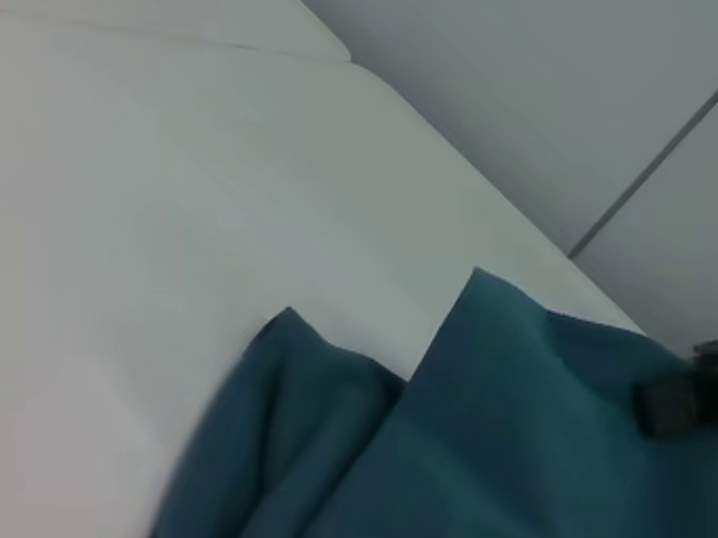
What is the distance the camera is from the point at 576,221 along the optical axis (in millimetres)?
891

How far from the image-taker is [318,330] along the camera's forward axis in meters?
0.532

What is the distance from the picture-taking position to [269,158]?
0.648 meters

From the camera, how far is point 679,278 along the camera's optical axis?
86.5 centimetres

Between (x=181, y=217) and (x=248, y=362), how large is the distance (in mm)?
89

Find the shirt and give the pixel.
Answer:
(471, 526)

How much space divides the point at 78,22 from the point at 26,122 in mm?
130

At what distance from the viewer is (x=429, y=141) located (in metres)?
0.866

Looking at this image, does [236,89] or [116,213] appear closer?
[116,213]

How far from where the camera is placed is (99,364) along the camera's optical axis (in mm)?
415

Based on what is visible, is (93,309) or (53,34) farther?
(53,34)

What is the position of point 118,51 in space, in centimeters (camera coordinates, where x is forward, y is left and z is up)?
(62.7, 11.7, 10.6)

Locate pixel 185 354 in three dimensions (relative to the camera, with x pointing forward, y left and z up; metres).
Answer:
(0.452, 0.060, -0.030)

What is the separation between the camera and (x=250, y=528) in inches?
15.29

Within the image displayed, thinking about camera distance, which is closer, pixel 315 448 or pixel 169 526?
pixel 169 526

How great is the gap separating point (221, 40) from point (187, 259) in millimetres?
265

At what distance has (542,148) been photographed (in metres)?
0.895

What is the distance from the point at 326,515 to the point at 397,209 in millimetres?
331
